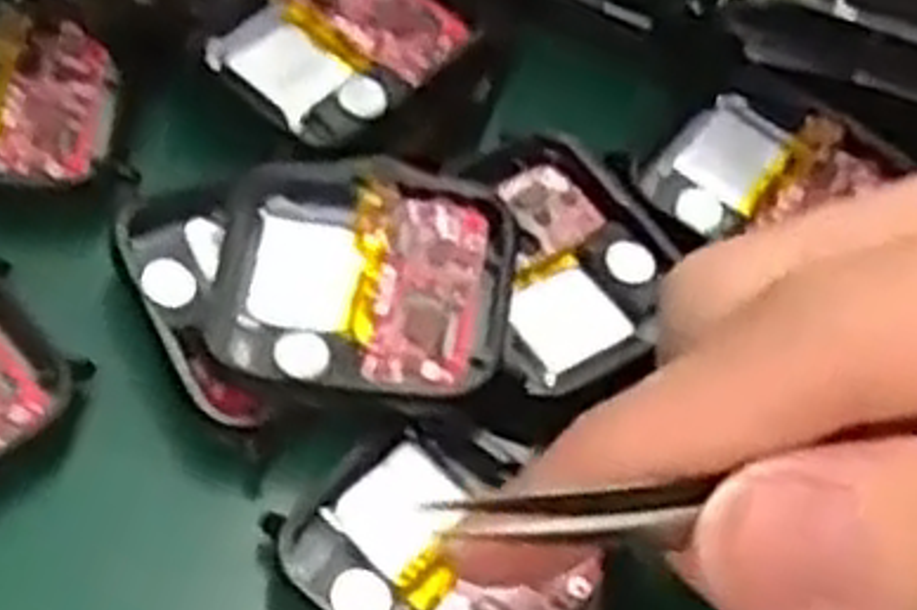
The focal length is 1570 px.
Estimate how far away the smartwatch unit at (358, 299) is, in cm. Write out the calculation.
Edges: (211, 285), (511, 283)
Real span ≈ 4.4 cm
Apparent span = √((511 - 211)² + (285 - 283)²) = 300 px
Distance = focal length × real span / apparent span = 1570 × 4.4 / 300 = 23.0 cm
